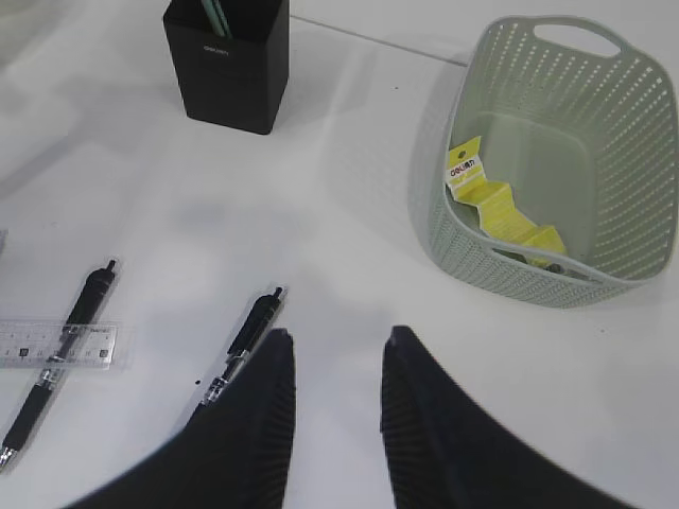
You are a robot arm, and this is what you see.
Which direction along the image's vertical axis must the gripper shift to point at the pen holder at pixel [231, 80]?
Answer:
Up
If the gripper were to line up with the pen holder, would it shift left or right?
Answer:
Left
The gripper needs to line up with the basket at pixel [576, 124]; what side-to-side move does that take (m)?
Answer:
Right 0.219 metres
How far should I advance the hand so its fingertips are level with the basket (m)?
Answer:
About 0.355 metres
Does the TCP fall short of the pen holder after 0.1 metres along its heading? Yes or no?
Answer:
Yes
